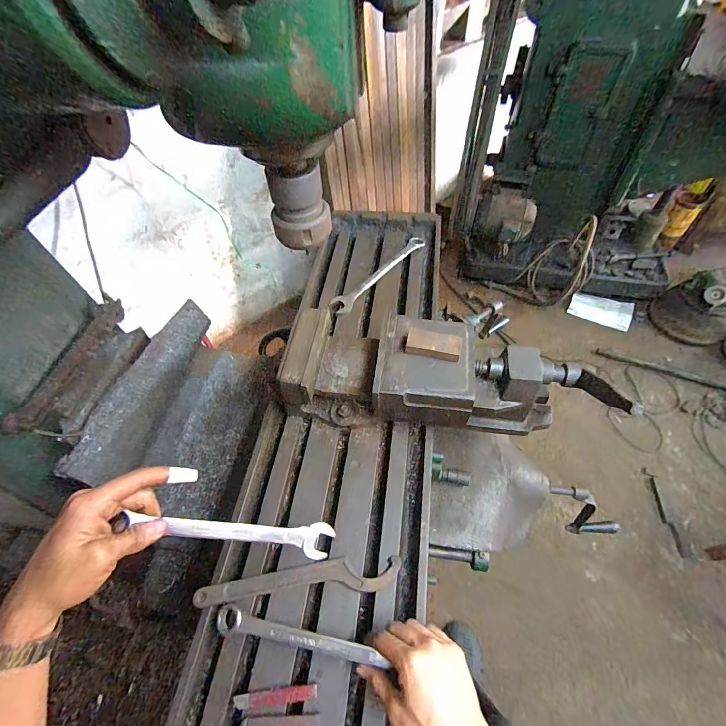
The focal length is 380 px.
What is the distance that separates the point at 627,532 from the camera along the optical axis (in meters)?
1.33

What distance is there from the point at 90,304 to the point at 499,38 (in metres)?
1.74

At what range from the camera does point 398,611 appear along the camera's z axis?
0.46 m

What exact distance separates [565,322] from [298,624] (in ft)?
6.17

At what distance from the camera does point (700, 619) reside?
46.76 inches

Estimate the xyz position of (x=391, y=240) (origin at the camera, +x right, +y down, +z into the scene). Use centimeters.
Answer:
(6.1, -27.4, 88.1)

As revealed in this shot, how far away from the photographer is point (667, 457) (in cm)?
147.2

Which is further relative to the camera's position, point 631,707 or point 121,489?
point 631,707

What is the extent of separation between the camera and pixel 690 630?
1184 millimetres

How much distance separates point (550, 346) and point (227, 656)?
1.82m

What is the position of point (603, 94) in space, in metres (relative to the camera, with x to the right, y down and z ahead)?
(0.902, -1.005, 1.531)

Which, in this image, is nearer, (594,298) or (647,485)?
(647,485)

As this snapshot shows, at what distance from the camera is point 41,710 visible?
10.66 inches

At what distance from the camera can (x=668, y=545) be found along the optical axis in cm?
129.9

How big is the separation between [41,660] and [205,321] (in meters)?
0.64

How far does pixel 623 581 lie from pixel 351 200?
1676 millimetres

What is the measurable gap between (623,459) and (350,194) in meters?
1.47

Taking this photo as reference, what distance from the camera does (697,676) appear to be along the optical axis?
112.1 centimetres

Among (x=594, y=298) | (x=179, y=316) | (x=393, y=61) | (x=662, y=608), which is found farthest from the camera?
(x=594, y=298)

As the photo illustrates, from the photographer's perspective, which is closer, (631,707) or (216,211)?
(631,707)

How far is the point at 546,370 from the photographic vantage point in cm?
51.3

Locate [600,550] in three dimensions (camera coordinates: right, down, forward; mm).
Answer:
(807, 642, 1303)

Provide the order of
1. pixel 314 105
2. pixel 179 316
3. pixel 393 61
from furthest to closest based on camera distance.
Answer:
1. pixel 393 61
2. pixel 179 316
3. pixel 314 105
